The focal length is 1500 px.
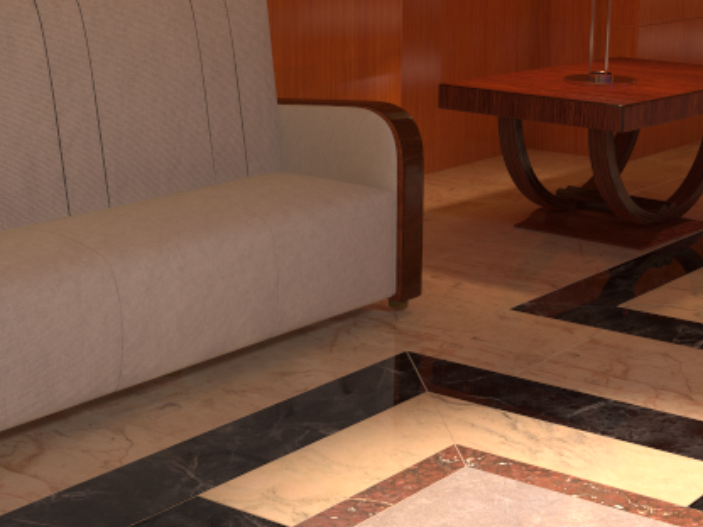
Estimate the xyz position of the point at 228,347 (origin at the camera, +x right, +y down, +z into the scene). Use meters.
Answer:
(-0.30, 0.21, 3.69)

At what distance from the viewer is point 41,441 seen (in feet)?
10.8

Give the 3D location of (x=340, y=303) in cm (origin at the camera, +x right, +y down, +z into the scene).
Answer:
(-3, 11, 401)

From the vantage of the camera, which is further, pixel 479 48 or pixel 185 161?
pixel 479 48

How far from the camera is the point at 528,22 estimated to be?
6.74m

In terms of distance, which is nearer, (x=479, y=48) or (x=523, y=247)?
(x=523, y=247)

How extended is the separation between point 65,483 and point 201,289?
0.67 meters

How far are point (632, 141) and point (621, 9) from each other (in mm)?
1081

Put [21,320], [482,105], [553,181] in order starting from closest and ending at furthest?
[21,320] → [482,105] → [553,181]

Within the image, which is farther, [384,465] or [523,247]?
[523,247]

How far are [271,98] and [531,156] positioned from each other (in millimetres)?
2623

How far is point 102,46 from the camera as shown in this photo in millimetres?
3801

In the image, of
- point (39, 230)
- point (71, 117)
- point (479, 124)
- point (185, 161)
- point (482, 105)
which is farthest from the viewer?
point (479, 124)

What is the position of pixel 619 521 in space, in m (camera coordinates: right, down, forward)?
(0.52, 0.50, 2.89)

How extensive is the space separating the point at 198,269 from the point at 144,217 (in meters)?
0.20

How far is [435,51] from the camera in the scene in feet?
20.3

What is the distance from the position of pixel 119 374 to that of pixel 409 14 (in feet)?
9.84

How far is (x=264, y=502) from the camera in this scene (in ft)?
9.76

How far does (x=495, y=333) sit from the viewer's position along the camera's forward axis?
408 centimetres

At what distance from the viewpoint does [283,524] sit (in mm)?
2876

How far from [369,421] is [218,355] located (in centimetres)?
47

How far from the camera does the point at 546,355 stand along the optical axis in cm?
390

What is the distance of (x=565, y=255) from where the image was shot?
4933 mm
